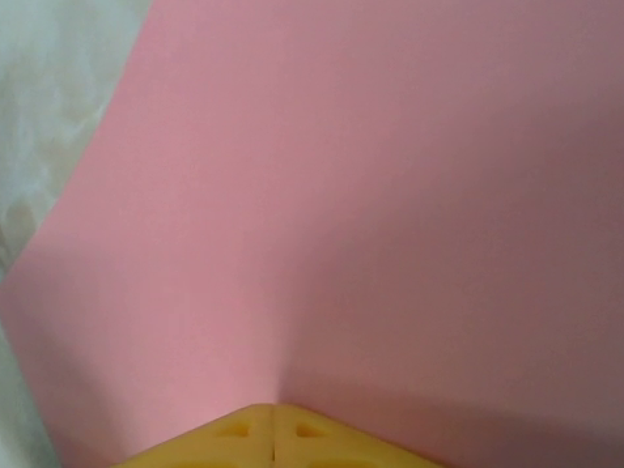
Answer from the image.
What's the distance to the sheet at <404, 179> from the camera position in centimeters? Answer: 6.9 cm.
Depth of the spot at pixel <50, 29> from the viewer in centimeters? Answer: 12.5 cm.
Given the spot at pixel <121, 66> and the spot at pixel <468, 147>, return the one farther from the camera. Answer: The spot at pixel <121, 66>.
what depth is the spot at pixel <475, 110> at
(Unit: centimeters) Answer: 6.2 cm.
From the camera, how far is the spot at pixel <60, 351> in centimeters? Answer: 15.3 cm.
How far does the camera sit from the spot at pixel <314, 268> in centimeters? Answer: 8.2 cm.
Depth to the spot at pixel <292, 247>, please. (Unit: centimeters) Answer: 8.4 cm.
